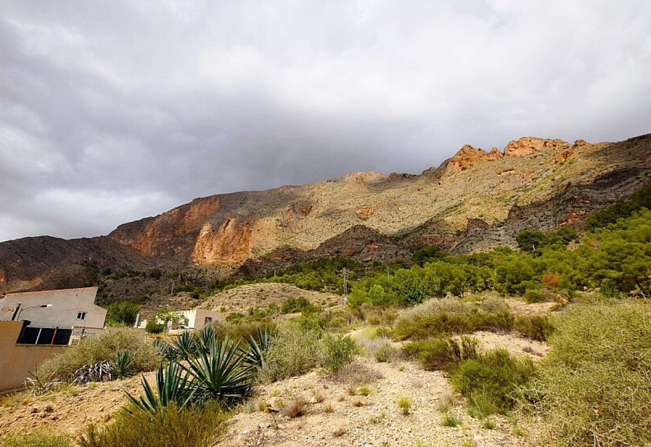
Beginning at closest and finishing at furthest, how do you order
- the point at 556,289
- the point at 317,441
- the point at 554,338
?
the point at 317,441
the point at 554,338
the point at 556,289

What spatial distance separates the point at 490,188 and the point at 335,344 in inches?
2817

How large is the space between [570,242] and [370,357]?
126ft

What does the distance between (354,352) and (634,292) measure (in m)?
20.5

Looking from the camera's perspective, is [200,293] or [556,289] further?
[200,293]

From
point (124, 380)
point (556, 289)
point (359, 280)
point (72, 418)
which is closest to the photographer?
point (72, 418)

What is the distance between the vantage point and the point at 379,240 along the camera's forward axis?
213ft

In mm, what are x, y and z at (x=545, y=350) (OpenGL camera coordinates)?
(6199, -3574, -9094)

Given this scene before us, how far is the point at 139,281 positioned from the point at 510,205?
76352mm

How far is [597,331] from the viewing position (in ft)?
15.3

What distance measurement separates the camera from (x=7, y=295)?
2578cm

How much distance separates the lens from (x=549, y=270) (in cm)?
2717

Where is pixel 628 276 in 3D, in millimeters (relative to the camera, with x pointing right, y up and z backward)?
(18491, -3234, -19641)

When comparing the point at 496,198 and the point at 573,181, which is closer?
the point at 573,181

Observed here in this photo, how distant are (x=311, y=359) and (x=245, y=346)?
12.8 feet

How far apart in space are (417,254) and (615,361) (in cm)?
5002

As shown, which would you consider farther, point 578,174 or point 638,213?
point 578,174

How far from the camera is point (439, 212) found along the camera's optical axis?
70062mm

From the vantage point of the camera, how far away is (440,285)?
29734mm

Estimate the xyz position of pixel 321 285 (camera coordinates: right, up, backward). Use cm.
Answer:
(-59, -983, -5100)

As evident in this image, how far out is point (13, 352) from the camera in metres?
13.4

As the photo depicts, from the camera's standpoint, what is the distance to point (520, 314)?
49.9 ft

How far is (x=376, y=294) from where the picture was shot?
94.0ft
